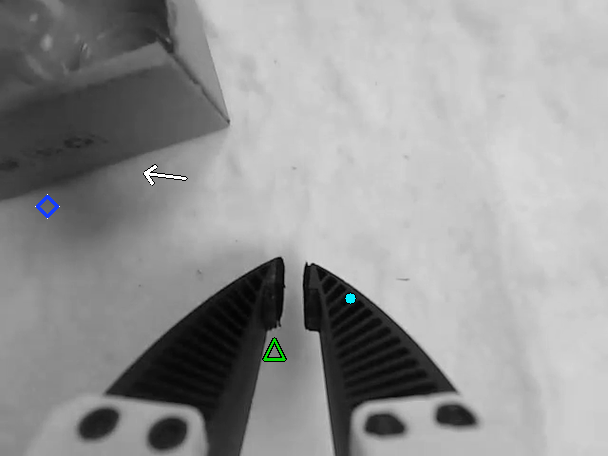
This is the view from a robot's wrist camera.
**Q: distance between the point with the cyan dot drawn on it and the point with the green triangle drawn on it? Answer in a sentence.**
It's about 6.8 cm.

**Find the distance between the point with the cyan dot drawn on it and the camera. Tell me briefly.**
About 12.1 cm.

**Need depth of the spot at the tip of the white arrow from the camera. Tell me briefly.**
19.2 cm, roughly.

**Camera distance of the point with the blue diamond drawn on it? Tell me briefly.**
19.3 cm.

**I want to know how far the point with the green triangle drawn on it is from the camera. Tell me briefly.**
17.7 cm, roughly.

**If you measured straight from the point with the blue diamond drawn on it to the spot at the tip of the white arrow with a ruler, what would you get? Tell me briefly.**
About 4.6 cm.

